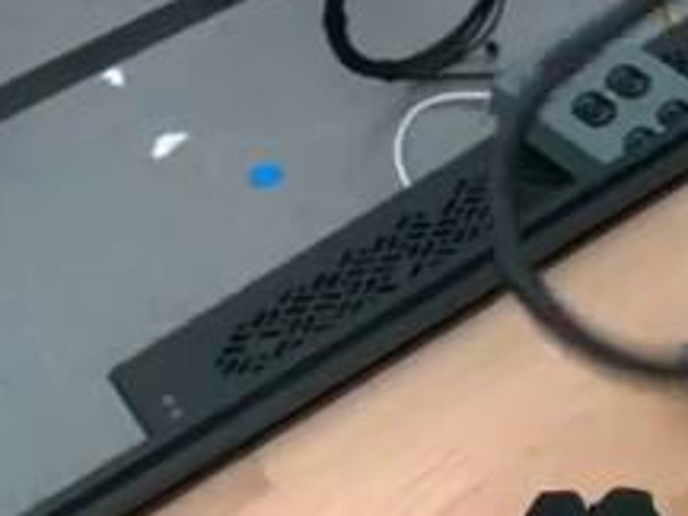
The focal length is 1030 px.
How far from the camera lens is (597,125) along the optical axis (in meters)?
0.781

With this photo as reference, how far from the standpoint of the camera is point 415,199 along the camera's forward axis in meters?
0.815

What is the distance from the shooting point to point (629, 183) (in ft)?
1.438

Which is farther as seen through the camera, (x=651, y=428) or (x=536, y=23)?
(x=536, y=23)

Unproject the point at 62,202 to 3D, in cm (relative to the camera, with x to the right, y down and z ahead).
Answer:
(-41.8, -7.9, 166.4)

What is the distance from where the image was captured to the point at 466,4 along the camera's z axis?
1.699 meters

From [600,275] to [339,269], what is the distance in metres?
0.373

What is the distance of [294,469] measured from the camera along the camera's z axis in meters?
0.410

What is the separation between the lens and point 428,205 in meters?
0.810

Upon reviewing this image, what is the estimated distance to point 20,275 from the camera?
1.600 meters

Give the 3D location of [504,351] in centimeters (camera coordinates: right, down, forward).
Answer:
(6.7, 3.9, 42.2)

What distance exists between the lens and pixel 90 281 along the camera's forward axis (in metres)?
1.574

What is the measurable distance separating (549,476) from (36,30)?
1665 mm

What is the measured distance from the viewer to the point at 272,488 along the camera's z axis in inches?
16.03

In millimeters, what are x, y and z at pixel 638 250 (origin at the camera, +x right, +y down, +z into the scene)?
(128, -4, 437)

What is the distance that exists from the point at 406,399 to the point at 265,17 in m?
1.471

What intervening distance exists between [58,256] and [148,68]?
36.8cm

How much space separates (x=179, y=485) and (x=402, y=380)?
9.7 cm

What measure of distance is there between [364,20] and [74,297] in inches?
24.64
